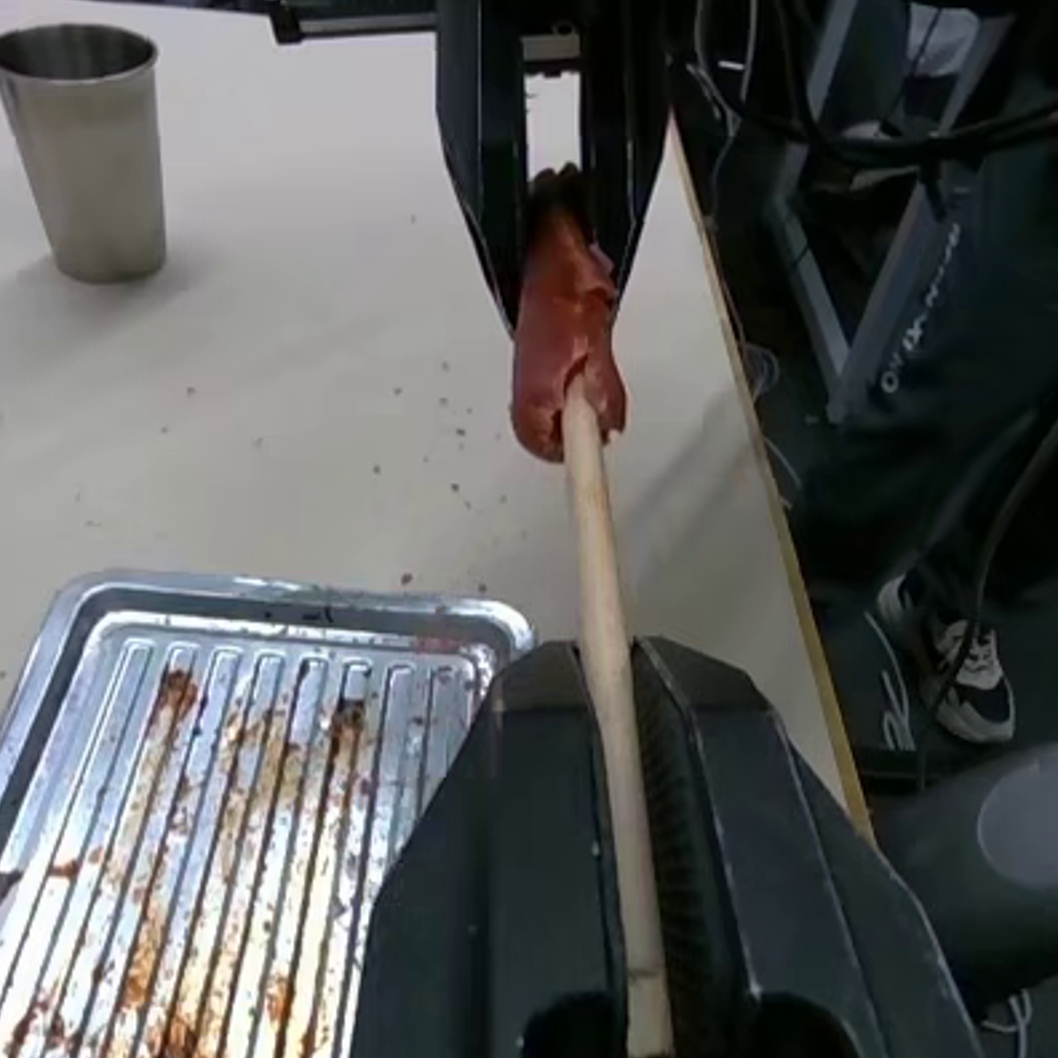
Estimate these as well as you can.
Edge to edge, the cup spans 5.1 cm.
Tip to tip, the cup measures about 9.6 cm.
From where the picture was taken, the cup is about 39.1 cm away.
